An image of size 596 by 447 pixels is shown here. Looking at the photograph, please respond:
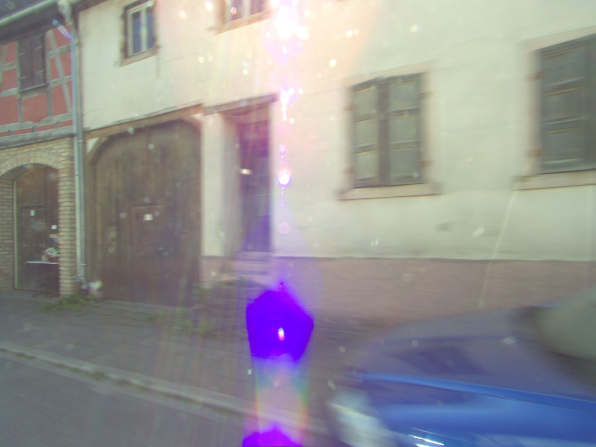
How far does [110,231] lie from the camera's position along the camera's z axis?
7.46m

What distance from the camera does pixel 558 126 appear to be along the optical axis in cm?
422

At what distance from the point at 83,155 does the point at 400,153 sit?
6418mm

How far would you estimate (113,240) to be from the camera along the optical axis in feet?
24.3

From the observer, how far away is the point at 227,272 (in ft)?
20.1

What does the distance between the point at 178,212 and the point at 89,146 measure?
263cm

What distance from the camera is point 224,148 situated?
624cm

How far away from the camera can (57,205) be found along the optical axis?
8.17 metres

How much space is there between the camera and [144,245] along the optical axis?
23.4 feet

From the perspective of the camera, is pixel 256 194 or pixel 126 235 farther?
pixel 126 235

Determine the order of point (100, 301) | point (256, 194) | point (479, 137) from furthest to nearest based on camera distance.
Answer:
1. point (100, 301)
2. point (256, 194)
3. point (479, 137)

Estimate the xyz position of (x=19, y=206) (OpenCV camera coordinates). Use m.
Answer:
(-6.92, -0.41, 8.75)

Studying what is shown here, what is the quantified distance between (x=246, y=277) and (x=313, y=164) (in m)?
1.96

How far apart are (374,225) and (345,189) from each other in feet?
2.05

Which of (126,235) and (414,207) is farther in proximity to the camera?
(126,235)

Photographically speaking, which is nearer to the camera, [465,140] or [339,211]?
[465,140]

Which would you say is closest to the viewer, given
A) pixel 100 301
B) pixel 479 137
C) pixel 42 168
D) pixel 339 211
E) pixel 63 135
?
pixel 479 137

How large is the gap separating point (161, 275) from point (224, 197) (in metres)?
2.08

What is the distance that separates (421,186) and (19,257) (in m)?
9.46

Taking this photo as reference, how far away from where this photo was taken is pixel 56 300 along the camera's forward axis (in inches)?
277

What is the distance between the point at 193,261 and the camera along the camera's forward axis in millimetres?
6615

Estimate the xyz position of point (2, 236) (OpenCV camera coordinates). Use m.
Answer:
(-7.20, 0.31, 8.54)

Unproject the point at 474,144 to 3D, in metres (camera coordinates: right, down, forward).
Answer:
(2.17, -0.93, 4.65)
